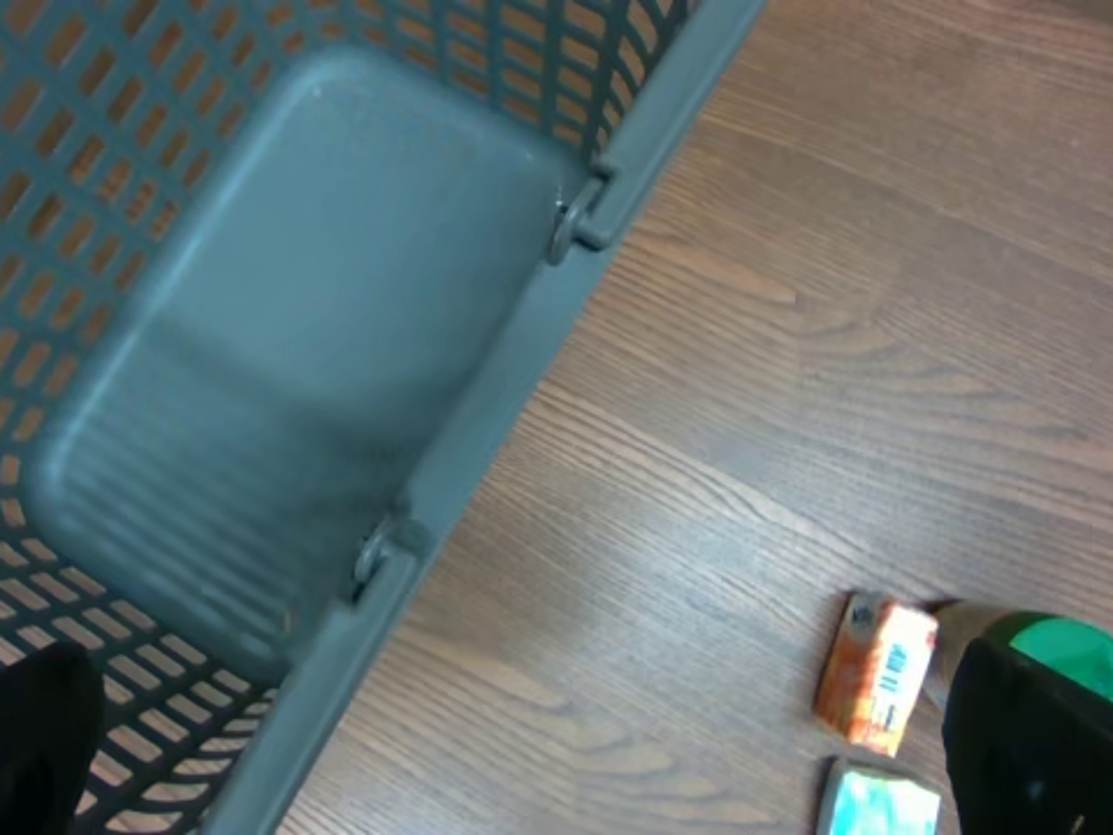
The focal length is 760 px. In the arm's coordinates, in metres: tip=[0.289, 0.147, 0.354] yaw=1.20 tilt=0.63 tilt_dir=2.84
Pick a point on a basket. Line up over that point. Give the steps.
Basket: at (186, 244)
Where the gripper would land: (527, 580)
Offset right in the picture ≈ -0.211 m
Offset up in the picture ≈ 0.201 m
Picture right, in the arm's axes = (cos(yaw), sin(yaw)) = (cos(1.20), sin(1.20)) = (0.362, 0.932)
Picture up, in the arm's axes = (-sin(yaw), cos(yaw)) = (-0.932, 0.362)
Move = offset right × picture right + offset up × picture up = -0.211 × (0.362, 0.932) + 0.201 × (-0.932, 0.362) = (-0.264, -0.124) m
Target = tip + move = (0.289, 0.147) + (-0.264, -0.124) = (0.025, 0.023) m
Distance to move = √((-0.264)² + (-0.124)²) = 0.292 m
Lined up before moving (within 0.02 m)? 0.292 ≥ 0.02, so no
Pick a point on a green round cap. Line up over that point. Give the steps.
Green round cap: at (1063, 641)
Where the gripper would land: (527, 580)
Offset right in the picture ≈ 0.252 m
Offset up in the picture ≈ -0.022 m
Picture right, in the arm's axes = (cos(yaw), sin(yaw)) = (cos(1.20), sin(1.20)) = (0.362, 0.932)
Picture up, in the arm's axes = (-sin(yaw), cos(yaw)) = (-0.932, 0.362)
Move = offset right × picture right + offset up × picture up = 0.252 × (0.362, 0.932) + (-0.022) × (-0.932, 0.362) = (0.112, 0.227) m
Target = tip + move = (0.289, 0.147) + (0.112, 0.227) = (0.401, 0.374) m
Distance to move = √(0.112² + 0.227²) = 0.253 m
Lined up before moving (within 0.02 m)? 0.253 ≥ 0.02, so no
